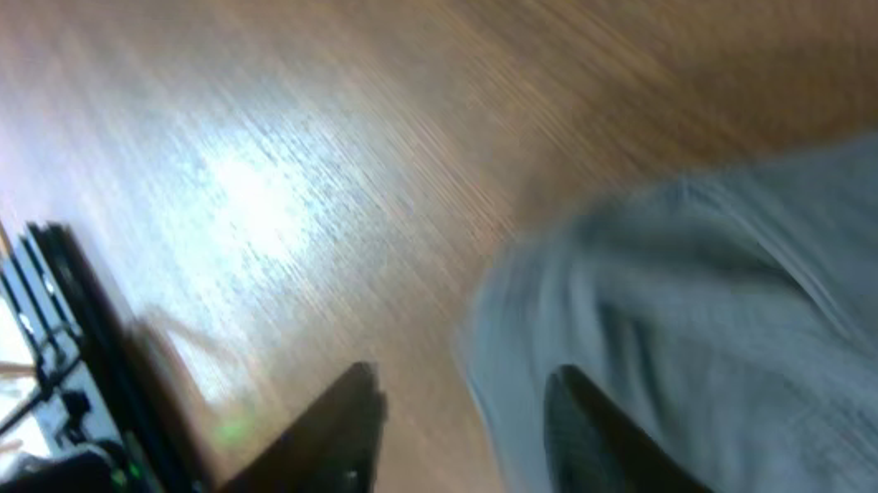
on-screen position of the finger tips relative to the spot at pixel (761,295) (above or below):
below
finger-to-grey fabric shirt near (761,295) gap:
15.1 cm
